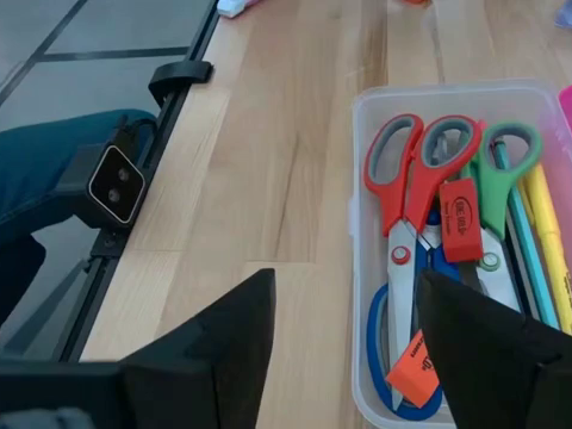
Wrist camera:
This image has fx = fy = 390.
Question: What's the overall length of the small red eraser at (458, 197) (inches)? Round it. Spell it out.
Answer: two inches

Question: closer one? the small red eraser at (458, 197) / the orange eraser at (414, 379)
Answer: the orange eraser

